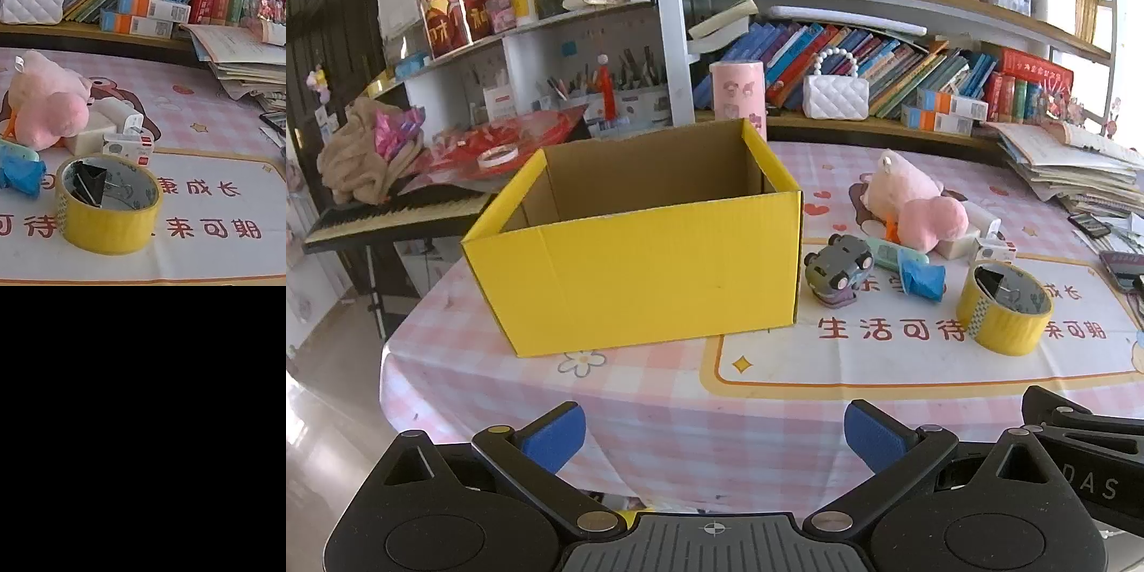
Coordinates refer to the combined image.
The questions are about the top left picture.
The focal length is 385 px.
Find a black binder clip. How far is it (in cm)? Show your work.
Pixel: (89, 180)
Edge pixels: (72, 180), (105, 187)
Size in the image = sqrt((105 - 72)**2 + (187 - 180)**2) = 34 px
True size ~ 2.9 cm
Distance = focal length * true size / size in the image = 385 * 2.9 / 34 = 32.8 cm
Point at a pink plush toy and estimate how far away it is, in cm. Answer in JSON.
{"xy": [51, 104], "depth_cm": 37.2}
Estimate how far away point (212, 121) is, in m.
0.532
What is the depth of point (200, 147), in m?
0.466
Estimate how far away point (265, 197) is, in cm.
39.7
